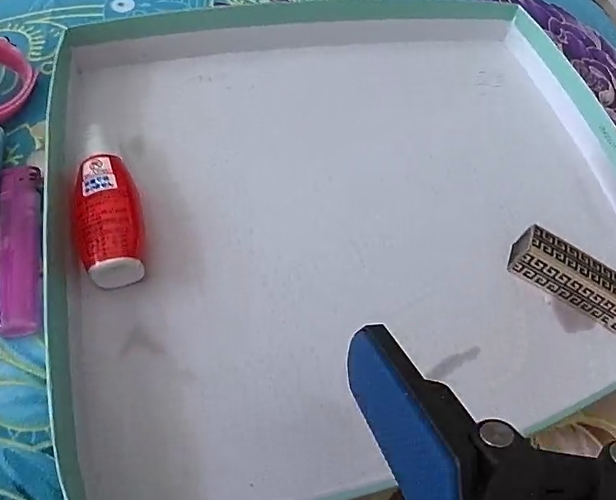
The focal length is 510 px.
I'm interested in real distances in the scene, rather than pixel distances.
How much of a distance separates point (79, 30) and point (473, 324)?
23.2 cm

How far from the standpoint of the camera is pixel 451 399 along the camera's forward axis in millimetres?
93

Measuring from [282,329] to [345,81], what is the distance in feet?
0.469

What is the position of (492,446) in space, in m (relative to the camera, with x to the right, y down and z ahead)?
(0.034, 0.034, 0.081)

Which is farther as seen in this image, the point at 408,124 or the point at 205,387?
the point at 408,124

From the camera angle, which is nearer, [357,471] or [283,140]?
[357,471]

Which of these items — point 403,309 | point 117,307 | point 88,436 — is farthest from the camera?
point 403,309

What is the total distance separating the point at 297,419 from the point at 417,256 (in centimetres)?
8.7

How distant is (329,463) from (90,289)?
112mm

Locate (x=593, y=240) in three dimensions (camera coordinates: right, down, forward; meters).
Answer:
(0.157, -0.001, 0.243)

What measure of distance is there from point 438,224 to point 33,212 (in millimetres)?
179

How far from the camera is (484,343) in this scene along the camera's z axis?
0.203 meters

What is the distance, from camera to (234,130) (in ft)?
0.768

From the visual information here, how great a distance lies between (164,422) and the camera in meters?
0.165

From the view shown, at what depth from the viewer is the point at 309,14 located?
0.257 m

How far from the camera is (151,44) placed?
0.785ft

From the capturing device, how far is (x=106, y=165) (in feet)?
0.617

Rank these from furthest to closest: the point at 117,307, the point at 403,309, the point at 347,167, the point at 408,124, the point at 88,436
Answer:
the point at 408,124 → the point at 347,167 → the point at 403,309 → the point at 117,307 → the point at 88,436

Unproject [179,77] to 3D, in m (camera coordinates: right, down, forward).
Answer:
(-0.064, -0.090, 0.245)

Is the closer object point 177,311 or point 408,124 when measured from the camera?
point 177,311

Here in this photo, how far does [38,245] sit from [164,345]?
0.067 meters

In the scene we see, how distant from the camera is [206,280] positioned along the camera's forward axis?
0.194 metres

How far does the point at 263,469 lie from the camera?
0.164 meters
